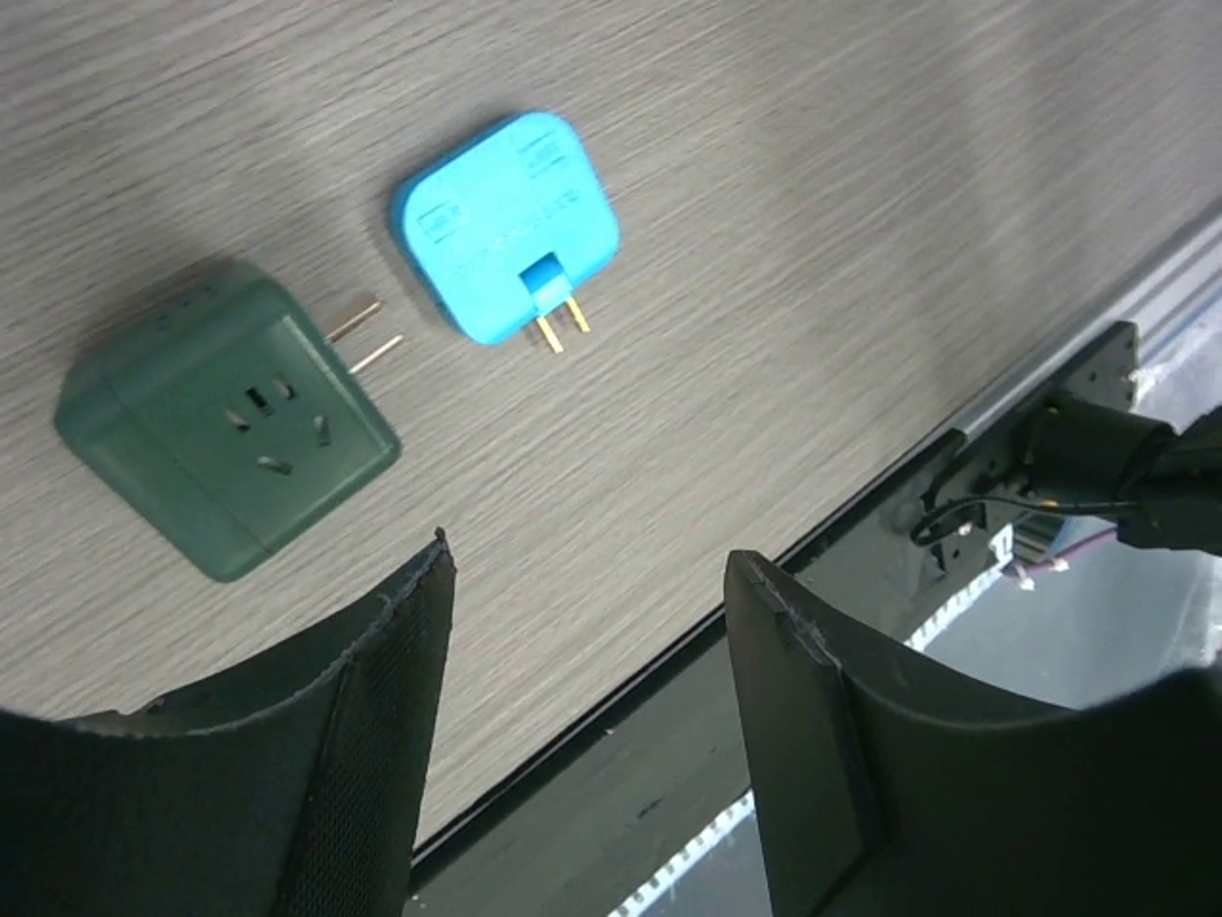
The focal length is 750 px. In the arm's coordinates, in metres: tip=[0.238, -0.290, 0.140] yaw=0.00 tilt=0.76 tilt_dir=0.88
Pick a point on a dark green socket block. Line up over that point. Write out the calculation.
Dark green socket block: at (222, 415)
Where the gripper would land: (404, 416)
Gap right in the picture ≈ -0.058 m
Gap up in the picture ≈ 0.021 m
Picture right, in the arm's axes = (cos(yaw), sin(yaw)) = (cos(0.00), sin(0.00)) = (1.000, 0.000)
Picture up, in the arm's axes = (-sin(yaw), cos(yaw)) = (0.000, 1.000)
Move = gap right · picture right + gap up · picture up = -0.058 · (1.000, 0.000) + 0.021 · (0.000, 1.000) = (-0.058, 0.021) m
Target = tip + move = (0.238, -0.290) + (-0.058, 0.021) = (0.180, -0.269) m
Distance to move = √((-0.058)² + 0.021²) = 0.062 m
Already lined up (within 0.02 m)? 0.062 ≥ 0.02, so no
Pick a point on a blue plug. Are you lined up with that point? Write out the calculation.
Blue plug: at (506, 224)
Where the gripper would land: (404, 416)
Gap right in the picture ≈ 0.032 m
Gap up in the picture ≈ 0.062 m
Picture right, in the arm's axes = (cos(yaw), sin(yaw)) = (cos(0.00), sin(0.00)) = (1.000, 0.000)
Picture up, in the arm's axes = (-sin(yaw), cos(yaw)) = (0.000, 1.000)
Move = gap right · picture right + gap up · picture up = 0.032 · (1.000, 0.000) + 0.062 · (0.000, 1.000) = (0.032, 0.062) m
Target = tip + move = (0.238, -0.290) + (0.032, 0.062) = (0.270, -0.228) m
Distance to move = √(0.032² + 0.062²) = 0.070 m
Lined up (within 0.02 m)? 0.070 ≥ 0.02, so no
